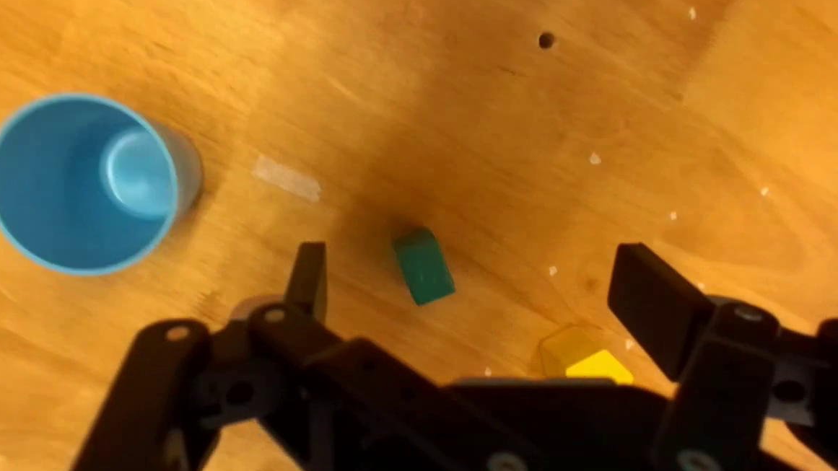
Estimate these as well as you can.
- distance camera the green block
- 27.4cm
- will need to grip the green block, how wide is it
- 2.4cm
